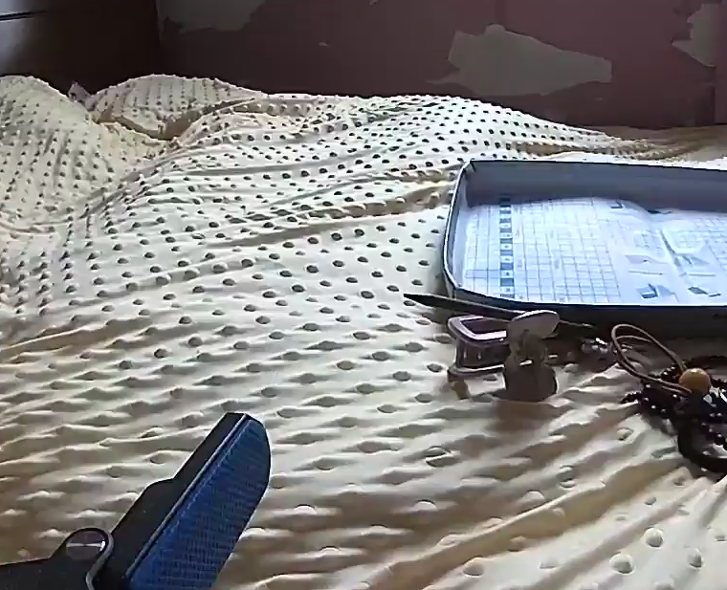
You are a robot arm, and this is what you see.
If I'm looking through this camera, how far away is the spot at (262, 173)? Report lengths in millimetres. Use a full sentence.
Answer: The spot at (262, 173) has a depth from the camera of 620 mm.
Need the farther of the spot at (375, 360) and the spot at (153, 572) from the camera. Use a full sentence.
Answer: Looking at the spot at (375, 360) and the spot at (153, 572), the one further back is the spot at (375, 360).
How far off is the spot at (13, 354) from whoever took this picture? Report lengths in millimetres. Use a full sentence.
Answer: The spot at (13, 354) is at a depth of 332 mm.
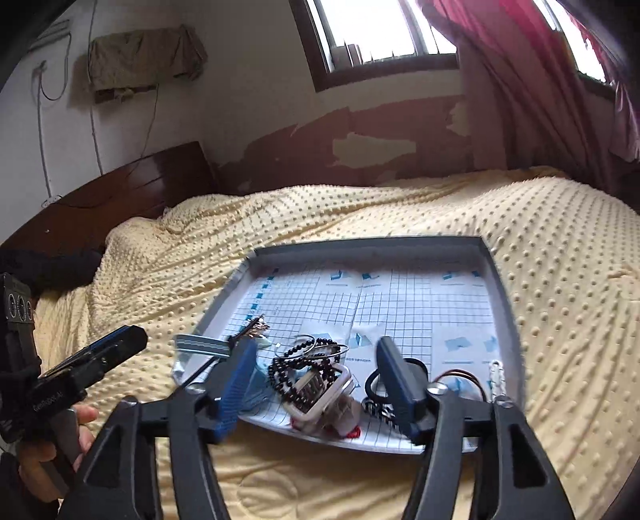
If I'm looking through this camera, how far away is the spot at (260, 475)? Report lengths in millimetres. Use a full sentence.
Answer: The spot at (260, 475) has a depth from the camera of 156 mm.
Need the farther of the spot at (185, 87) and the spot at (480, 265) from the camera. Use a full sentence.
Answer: Looking at the spot at (185, 87) and the spot at (480, 265), the one further back is the spot at (185, 87).
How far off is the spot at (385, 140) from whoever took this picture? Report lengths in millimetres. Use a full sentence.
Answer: The spot at (385, 140) is at a depth of 895 mm.
